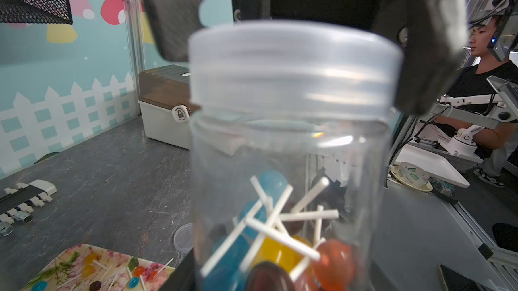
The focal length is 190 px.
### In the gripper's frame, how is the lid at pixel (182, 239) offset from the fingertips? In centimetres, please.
19.5 left, 28.6 down and 19.7 forward

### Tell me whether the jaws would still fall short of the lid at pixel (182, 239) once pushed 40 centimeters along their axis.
no

